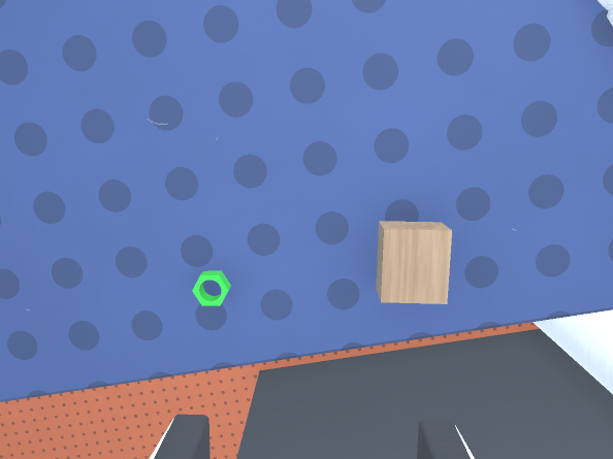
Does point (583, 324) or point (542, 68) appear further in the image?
point (583, 324)

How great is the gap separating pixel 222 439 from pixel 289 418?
0.25m

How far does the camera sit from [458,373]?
748mm

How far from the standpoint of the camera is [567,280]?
209mm

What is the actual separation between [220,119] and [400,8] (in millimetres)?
79

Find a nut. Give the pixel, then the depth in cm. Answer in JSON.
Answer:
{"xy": [204, 295], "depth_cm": 21.1}

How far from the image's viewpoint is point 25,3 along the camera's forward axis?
0.20m

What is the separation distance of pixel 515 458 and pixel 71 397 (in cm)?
72.0

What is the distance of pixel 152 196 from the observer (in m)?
0.21

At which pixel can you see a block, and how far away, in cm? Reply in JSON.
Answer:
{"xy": [413, 262], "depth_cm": 19.1}

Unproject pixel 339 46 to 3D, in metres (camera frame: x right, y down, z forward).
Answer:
(0.012, -0.069, 0.195)

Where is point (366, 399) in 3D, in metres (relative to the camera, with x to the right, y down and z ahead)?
(0.084, 0.237, 0.722)

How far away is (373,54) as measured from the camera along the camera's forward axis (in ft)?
0.64

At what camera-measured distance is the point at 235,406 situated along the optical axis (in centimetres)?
88.8

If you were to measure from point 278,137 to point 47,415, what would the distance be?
0.91m

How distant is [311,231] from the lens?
0.21 metres

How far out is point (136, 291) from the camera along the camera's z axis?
215 millimetres
